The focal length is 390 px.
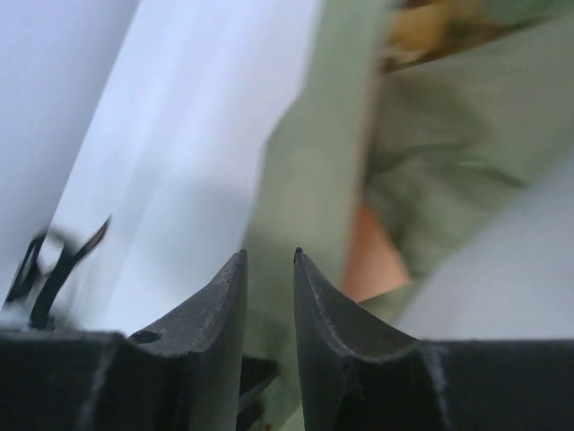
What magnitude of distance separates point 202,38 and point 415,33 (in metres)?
0.325

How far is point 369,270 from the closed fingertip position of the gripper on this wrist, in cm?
14.4

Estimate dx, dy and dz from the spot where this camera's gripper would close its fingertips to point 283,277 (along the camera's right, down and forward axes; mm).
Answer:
(4, 31, 151)

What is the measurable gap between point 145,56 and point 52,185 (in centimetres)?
32.5

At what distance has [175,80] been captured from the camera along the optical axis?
53.5 cm

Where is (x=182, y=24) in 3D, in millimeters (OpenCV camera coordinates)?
(-155, -282, 563)

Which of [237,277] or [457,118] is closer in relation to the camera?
[237,277]

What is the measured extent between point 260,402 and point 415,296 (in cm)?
14.7

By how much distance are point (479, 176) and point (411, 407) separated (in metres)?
0.253

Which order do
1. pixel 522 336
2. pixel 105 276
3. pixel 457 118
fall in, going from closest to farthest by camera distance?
pixel 522 336, pixel 457 118, pixel 105 276

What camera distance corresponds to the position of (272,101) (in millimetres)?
403

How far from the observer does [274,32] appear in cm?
42.8

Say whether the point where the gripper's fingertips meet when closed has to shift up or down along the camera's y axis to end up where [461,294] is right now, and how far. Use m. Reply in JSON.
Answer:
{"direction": "down", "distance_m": 0.034}

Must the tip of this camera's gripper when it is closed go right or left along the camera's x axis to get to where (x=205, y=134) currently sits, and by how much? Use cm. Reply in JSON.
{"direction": "left", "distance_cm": 9.1}

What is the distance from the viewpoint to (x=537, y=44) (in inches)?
10.11

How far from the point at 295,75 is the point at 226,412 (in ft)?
1.187

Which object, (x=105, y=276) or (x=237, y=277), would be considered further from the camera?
(x=105, y=276)

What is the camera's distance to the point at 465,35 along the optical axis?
0.937 feet

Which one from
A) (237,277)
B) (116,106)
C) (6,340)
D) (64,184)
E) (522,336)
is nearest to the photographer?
(6,340)

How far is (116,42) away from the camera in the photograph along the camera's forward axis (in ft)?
2.463

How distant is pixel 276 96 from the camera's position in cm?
40.1

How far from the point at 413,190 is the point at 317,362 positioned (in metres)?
0.225

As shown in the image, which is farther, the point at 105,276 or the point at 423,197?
the point at 105,276

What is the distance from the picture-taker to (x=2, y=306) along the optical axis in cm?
70.8

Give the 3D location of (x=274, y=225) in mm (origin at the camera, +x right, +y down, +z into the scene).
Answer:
(-10, 8, 306)

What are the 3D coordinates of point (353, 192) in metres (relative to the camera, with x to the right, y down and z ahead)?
(0.045, -0.016, 0.264)

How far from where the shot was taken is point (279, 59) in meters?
0.413
